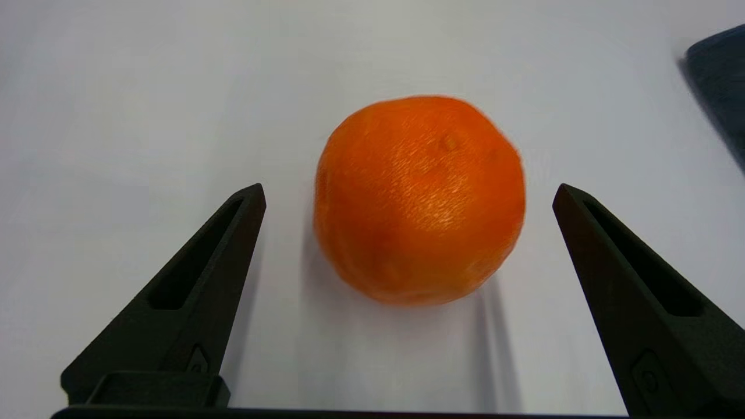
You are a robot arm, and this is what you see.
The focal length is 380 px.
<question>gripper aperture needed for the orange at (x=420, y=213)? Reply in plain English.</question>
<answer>To fit around the orange at (x=420, y=213), the fingers should spread 6.9 centimeters.</answer>
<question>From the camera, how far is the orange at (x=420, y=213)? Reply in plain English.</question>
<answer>The distance from the camera to the orange at (x=420, y=213) is 10.8 centimeters.</answer>
